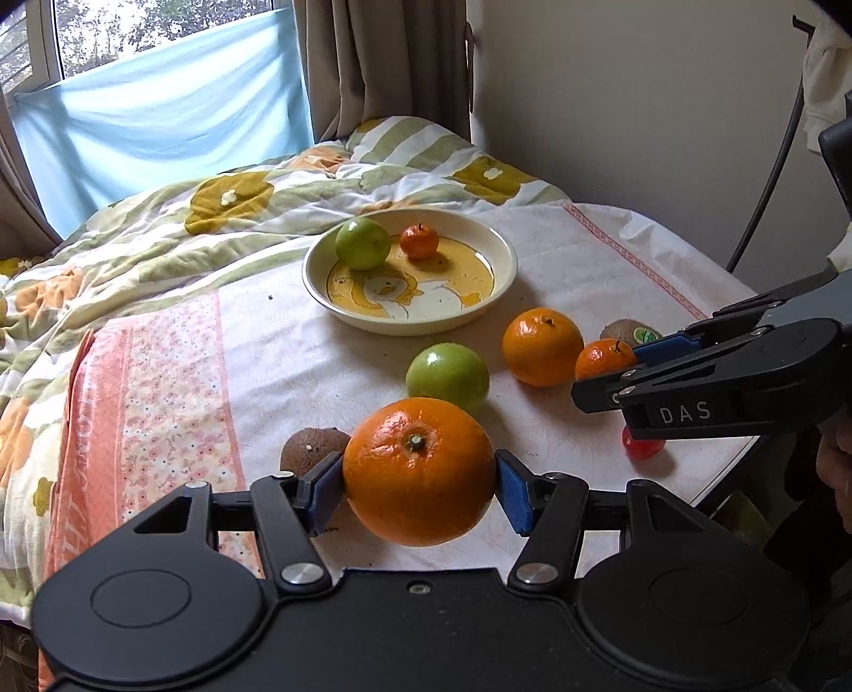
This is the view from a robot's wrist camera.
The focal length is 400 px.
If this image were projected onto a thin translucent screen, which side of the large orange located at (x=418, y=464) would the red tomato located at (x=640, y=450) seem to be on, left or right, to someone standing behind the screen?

Left.

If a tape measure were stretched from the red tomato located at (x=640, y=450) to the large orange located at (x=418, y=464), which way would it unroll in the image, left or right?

Left.

